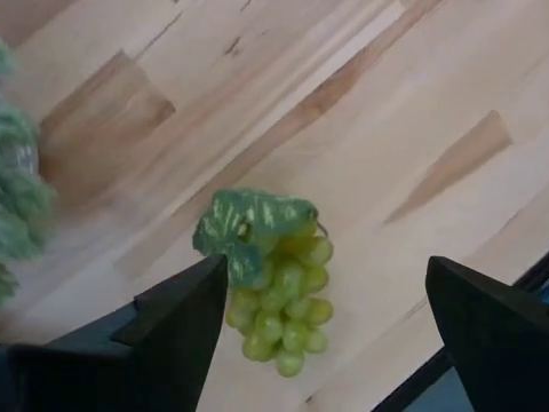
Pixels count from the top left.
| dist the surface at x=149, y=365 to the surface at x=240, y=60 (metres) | 0.202 |
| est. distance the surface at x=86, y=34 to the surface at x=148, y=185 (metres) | 0.090 |
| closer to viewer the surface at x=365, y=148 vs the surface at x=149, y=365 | surface at x=149, y=365 |
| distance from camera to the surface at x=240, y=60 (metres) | 0.228 |
